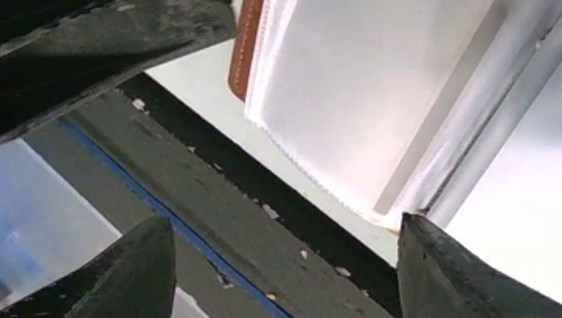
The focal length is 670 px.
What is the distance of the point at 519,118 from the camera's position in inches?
5.47

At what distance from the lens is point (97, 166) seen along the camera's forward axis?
0.348 meters

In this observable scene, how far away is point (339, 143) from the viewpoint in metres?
0.194

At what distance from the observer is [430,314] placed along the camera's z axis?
0.346ft

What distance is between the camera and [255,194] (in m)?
0.261

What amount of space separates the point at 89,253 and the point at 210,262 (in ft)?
0.552

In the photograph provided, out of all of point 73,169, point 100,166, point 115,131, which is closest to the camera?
point 115,131

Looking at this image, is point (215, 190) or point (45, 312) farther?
point (215, 190)

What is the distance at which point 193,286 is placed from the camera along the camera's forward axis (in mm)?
347

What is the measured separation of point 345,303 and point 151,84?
0.118 m

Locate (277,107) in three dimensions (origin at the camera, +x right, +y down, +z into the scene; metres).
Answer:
(-0.001, -0.016, 0.208)

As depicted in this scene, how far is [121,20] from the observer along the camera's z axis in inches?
6.59

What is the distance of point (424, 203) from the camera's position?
18.7 centimetres

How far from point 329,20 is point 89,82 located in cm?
6.5

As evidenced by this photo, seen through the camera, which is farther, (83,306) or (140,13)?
(140,13)

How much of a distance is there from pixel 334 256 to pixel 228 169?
0.055 meters

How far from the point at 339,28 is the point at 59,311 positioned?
108mm

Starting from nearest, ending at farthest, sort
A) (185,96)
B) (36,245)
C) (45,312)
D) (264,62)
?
(45,312) → (264,62) → (185,96) → (36,245)

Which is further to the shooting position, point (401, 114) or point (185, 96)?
point (185, 96)

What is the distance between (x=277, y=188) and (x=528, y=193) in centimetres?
11.9

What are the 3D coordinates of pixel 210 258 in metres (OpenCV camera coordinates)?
(-0.033, 0.046, 0.313)

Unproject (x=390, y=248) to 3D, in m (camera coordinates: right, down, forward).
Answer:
(0.036, 0.030, 0.221)

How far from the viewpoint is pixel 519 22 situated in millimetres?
130
